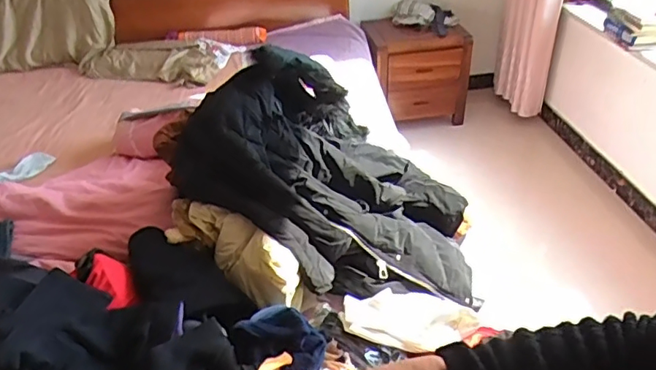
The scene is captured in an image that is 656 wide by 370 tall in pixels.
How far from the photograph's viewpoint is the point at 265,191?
1064mm

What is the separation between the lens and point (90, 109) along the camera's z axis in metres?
1.933

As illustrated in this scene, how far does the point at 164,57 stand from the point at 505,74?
169.7cm

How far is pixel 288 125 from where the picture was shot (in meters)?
1.173

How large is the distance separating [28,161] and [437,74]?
179.6cm

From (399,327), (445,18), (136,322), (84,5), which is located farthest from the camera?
(445,18)

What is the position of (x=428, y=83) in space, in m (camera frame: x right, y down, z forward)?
(0.488, -0.492, 2.640)

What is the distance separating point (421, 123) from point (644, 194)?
1.084m

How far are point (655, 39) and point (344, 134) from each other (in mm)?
1834

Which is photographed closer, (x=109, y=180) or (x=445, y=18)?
(x=109, y=180)

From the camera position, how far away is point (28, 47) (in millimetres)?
2066

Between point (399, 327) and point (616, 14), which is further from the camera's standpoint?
point (616, 14)

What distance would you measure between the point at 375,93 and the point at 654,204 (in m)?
1.359

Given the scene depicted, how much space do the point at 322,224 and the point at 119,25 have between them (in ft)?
4.861

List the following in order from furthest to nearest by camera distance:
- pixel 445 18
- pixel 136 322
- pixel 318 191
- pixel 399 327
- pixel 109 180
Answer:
pixel 445 18, pixel 109 180, pixel 318 191, pixel 399 327, pixel 136 322

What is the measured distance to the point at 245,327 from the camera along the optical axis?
1.005 metres

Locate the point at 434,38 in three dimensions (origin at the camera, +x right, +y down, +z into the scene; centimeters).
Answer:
(47.3, -65.2, 242.0)

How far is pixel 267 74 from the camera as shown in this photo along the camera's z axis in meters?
1.140

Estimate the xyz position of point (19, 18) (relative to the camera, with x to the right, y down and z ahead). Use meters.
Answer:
(-1.135, -0.611, 1.999)

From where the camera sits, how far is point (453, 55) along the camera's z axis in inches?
100.56

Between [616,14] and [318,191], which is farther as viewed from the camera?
[616,14]

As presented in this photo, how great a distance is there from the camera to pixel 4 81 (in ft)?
6.525

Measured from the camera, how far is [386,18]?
2300mm
